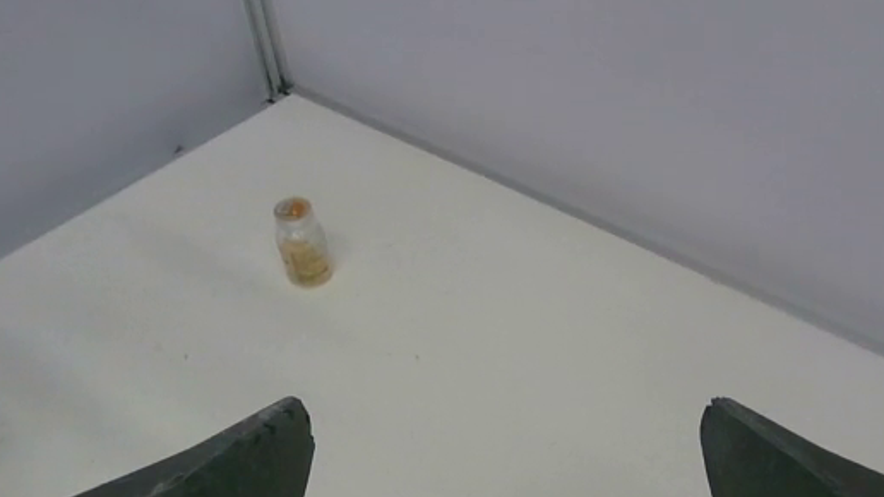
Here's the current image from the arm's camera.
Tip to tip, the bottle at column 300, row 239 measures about 10.1 cm.
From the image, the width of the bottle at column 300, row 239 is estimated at 5.0 cm.
